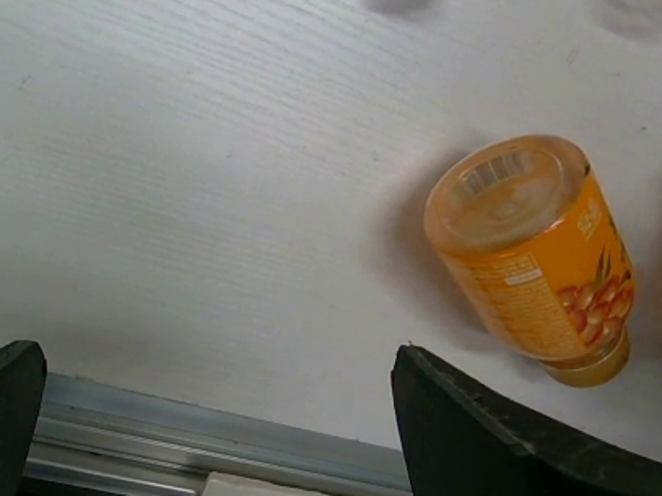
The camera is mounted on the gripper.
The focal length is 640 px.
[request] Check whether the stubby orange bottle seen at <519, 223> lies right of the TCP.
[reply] yep
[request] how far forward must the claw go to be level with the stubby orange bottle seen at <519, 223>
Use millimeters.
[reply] Close to 82 millimeters.
